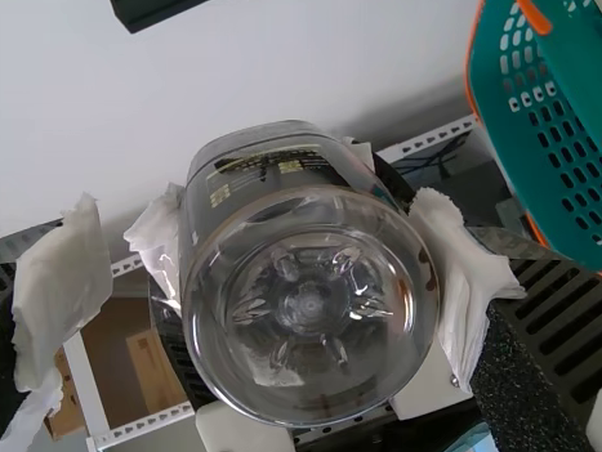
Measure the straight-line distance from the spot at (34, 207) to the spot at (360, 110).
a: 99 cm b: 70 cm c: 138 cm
b
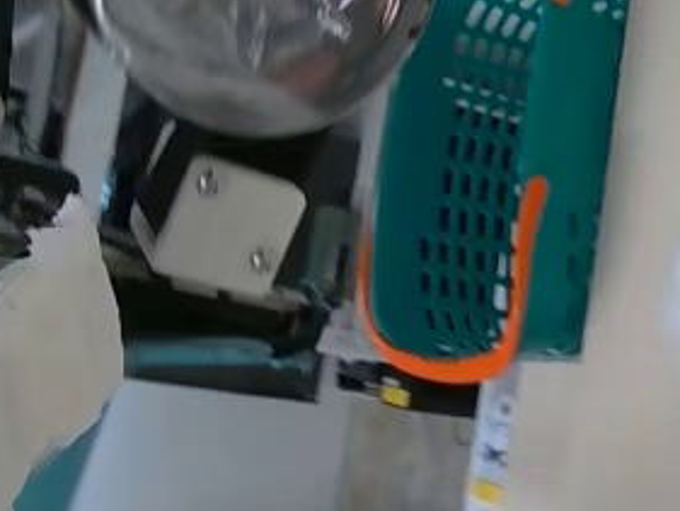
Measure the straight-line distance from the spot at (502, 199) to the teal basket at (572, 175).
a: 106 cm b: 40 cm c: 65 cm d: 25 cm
d
